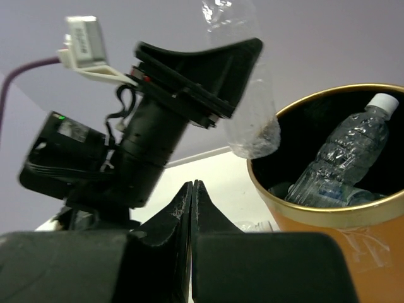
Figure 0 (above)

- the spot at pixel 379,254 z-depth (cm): 26
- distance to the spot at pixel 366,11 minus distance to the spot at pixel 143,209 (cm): -30
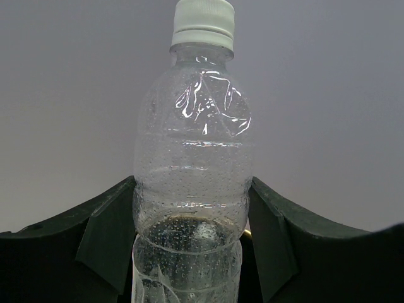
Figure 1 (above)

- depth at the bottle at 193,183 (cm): 12
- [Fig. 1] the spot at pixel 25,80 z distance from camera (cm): 38
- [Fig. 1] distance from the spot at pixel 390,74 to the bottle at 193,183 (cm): 36
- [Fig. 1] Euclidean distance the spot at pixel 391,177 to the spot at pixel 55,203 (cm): 62
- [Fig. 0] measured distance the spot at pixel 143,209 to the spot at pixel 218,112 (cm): 68
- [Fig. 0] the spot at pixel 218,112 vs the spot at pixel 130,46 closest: spot at pixel 218,112
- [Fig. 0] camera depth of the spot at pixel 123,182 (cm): 23
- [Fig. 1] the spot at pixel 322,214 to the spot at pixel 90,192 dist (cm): 51
